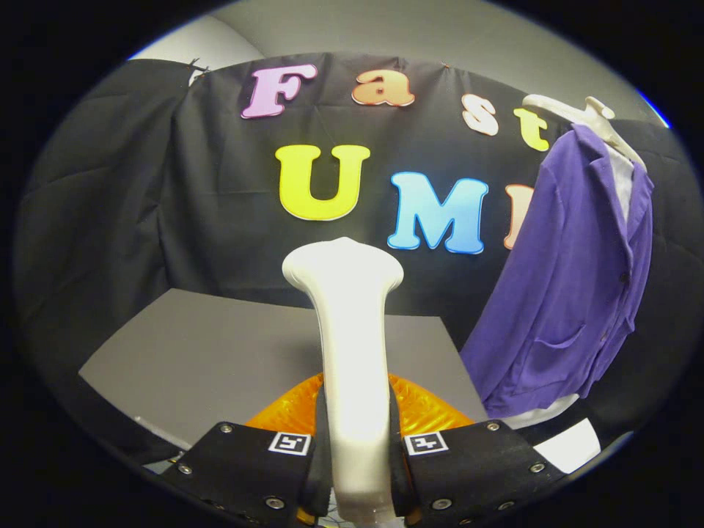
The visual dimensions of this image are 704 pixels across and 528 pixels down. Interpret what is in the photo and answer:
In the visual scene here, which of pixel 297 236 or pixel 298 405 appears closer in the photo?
pixel 298 405

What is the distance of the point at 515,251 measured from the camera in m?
0.288

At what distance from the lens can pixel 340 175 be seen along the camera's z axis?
76.9cm

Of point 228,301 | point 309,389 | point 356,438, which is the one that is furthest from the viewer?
point 228,301

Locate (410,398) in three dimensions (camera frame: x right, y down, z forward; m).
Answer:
(0.029, 0.077, 0.101)

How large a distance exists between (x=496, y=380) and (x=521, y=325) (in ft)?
0.385

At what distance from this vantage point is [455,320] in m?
0.885

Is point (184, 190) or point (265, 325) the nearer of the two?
point (265, 325)

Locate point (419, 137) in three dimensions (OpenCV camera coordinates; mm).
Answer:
(228, -508, 706)

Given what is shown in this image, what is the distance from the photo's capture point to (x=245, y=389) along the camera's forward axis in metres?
0.212

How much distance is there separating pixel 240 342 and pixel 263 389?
0.095 m

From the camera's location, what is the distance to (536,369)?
270 millimetres

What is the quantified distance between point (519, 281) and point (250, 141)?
0.884 metres

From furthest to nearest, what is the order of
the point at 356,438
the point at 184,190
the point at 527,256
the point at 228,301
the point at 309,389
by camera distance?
the point at 184,190 → the point at 228,301 → the point at 527,256 → the point at 309,389 → the point at 356,438

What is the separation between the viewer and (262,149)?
0.700 meters

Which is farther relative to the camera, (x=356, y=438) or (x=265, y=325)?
(x=265, y=325)

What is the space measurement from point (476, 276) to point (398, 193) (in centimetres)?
46.3

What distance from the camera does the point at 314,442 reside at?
63mm

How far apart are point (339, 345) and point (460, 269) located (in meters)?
0.823

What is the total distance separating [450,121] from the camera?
0.672 metres

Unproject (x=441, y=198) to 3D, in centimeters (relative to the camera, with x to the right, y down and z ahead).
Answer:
(30.8, -26.3, 76.3)

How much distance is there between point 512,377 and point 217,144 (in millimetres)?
1089

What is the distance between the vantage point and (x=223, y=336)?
0.289m
